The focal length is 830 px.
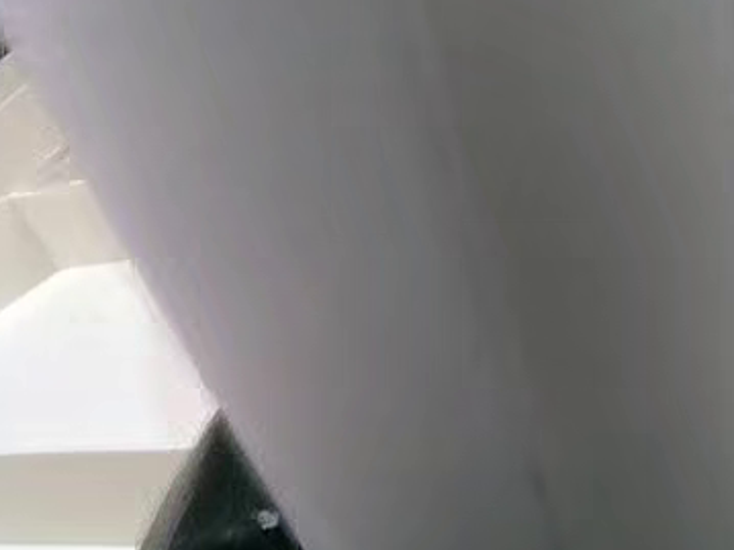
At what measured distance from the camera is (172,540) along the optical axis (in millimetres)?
66

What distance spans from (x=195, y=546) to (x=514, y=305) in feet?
0.098

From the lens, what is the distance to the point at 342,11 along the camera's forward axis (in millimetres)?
50

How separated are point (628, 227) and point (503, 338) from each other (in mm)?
12

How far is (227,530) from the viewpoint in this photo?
66 mm

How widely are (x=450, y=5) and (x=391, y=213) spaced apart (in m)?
0.014

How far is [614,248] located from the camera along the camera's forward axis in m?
0.060

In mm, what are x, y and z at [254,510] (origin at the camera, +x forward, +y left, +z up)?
(67, 8, -18)

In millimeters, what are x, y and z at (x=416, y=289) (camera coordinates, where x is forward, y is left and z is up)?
(59, -4, -1)

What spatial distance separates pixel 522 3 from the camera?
51mm

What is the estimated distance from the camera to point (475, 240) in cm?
5.7

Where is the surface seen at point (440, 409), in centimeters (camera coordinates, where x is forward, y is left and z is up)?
(6.3, -0.6, -1.0)

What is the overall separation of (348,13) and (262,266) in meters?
0.020

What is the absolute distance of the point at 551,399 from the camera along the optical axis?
0.062 metres

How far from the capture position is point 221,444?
0.070 metres

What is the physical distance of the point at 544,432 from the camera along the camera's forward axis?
0.063m
